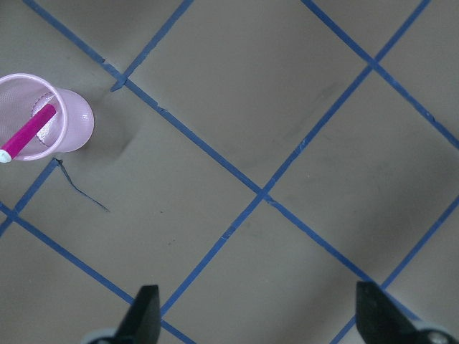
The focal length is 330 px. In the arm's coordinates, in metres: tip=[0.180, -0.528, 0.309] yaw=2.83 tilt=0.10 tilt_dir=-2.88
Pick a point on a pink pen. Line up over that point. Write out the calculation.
Pink pen: at (10, 150)
Spot straight below the gripper: (222, 200)
Gap right in the picture ≈ -0.224 m
Gap up in the picture ≈ 0.075 m
Picture right, in the arm's axes = (cos(yaw), sin(yaw)) = (cos(2.83), sin(2.83)) = (-0.952, 0.307)
Picture up, in the arm's axes = (-sin(yaw), cos(yaw)) = (-0.307, -0.952)
Move = gap right * picture right + gap up * picture up = -0.224 * (-0.952, 0.307) + 0.075 * (-0.307, -0.952) = (0.190, -0.140) m
Goal = tip + move = (0.180, -0.528) + (0.190, -0.140) = (0.370, -0.668) m
Length of the move = sqrt(0.190^2 + (-0.140)^2) = 0.236 m
Lined up before moving (within 0.02 m)? 0.236 >= 0.02, so no
